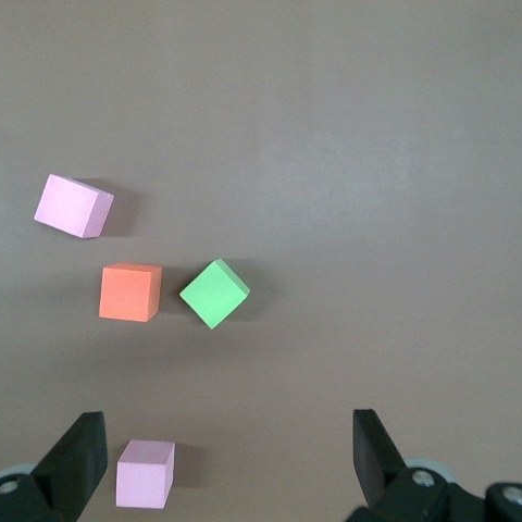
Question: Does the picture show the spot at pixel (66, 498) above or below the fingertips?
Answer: Below.

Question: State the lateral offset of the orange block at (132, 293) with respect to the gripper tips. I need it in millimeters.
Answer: Left 139 mm.

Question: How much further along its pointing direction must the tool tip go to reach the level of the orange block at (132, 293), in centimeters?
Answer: Around 34.9 cm.

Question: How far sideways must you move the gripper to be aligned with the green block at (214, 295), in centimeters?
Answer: Left 3.8 cm.

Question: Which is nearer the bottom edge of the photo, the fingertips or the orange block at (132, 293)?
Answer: The fingertips.

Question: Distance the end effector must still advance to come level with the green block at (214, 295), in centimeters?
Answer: Around 34.8 cm.

